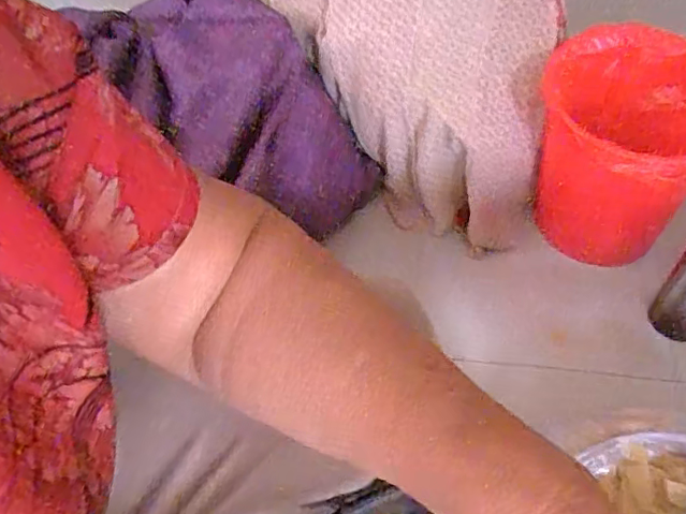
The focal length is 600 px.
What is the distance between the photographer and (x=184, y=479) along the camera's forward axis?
0.366 metres

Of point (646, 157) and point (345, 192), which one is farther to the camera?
point (345, 192)

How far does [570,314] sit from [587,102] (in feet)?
1.016

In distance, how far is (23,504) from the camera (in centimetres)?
21.8

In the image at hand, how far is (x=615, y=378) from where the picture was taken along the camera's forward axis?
81.5 cm

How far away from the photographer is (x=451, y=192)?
0.904 m

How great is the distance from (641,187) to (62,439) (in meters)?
0.814

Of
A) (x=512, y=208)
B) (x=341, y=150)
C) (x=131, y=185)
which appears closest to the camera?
(x=131, y=185)

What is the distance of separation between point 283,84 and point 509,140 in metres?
0.346

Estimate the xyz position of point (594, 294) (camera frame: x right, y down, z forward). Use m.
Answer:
(0.372, 0.055, 0.862)

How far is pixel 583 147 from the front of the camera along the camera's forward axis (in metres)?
0.825

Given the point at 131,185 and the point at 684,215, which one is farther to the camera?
the point at 684,215

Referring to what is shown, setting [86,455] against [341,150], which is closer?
[86,455]

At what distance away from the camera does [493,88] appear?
0.807m

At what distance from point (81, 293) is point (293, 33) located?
0.762 metres

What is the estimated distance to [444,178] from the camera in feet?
2.956

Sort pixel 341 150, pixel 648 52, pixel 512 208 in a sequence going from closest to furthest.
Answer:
pixel 648 52 → pixel 512 208 → pixel 341 150

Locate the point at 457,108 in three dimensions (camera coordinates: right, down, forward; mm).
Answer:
(160, -207, 817)

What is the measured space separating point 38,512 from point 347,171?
2.685 feet

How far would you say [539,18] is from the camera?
32.00 inches

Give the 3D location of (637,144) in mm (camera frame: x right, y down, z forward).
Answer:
(414, -159, 805)

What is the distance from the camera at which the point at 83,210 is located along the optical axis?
0.220 metres

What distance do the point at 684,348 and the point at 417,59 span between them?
1.791ft
